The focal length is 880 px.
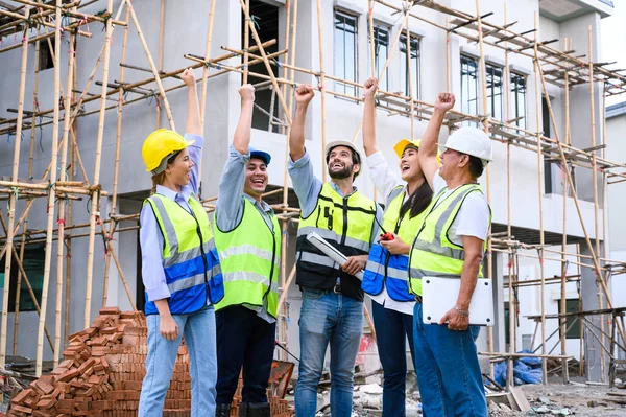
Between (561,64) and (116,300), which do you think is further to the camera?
(561,64)

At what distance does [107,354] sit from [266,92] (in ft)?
34.2

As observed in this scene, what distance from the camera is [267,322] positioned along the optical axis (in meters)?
5.62

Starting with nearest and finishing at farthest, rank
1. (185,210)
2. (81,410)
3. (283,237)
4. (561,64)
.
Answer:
1. (185,210)
2. (81,410)
3. (283,237)
4. (561,64)

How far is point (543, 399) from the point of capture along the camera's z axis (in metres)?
12.4

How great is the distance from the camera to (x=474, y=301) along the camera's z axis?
458cm

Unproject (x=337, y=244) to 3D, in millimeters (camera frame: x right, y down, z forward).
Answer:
(166, 241, 5957)

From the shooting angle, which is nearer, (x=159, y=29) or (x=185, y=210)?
(x=185, y=210)

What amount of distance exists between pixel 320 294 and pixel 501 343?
14.4 meters

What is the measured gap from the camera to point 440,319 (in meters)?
4.55

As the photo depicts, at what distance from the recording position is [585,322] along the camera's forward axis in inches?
750

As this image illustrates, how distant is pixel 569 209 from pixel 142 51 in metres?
10.2

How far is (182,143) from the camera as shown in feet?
16.4

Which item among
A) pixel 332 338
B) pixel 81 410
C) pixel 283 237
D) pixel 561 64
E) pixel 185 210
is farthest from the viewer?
pixel 561 64

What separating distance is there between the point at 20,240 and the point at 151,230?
1094 centimetres

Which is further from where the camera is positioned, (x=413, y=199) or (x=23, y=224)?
(x=23, y=224)

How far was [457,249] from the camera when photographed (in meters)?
4.66

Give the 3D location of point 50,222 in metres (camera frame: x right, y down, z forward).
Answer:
(-3.05, 0.16, 10.19)

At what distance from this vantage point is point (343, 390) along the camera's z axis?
5824mm

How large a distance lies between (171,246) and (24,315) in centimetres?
1137

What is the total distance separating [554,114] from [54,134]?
44.4 feet

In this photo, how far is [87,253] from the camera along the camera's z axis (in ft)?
47.2

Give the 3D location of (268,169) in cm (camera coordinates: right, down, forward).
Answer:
(-66, -57, 1303)
